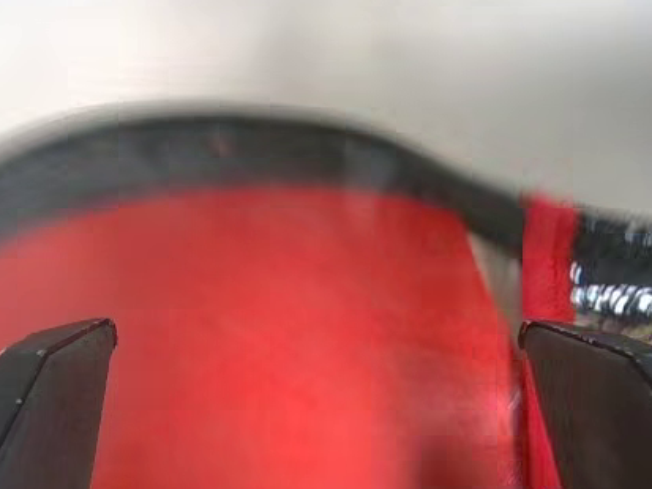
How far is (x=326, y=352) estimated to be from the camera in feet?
0.484

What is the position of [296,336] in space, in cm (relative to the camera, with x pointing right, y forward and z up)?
(-0.7, 15.0, -2.3)

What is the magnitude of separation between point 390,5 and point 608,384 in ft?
0.775

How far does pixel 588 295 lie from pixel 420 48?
0.147 meters

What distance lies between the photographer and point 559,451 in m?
0.093

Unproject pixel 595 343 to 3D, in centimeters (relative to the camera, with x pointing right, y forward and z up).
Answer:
(3.7, 8.7, -1.4)

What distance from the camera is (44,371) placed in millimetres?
71

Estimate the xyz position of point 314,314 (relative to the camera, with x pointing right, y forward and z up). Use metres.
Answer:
(-0.003, 0.155, -0.018)

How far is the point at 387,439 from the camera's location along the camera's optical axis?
133mm

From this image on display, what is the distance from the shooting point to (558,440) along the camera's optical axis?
9.4 centimetres

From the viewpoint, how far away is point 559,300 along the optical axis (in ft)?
0.488

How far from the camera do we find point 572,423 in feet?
0.296

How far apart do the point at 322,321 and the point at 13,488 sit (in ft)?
0.327

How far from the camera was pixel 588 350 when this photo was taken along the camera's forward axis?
3.49 inches

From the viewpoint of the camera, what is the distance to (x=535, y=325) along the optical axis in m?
0.106
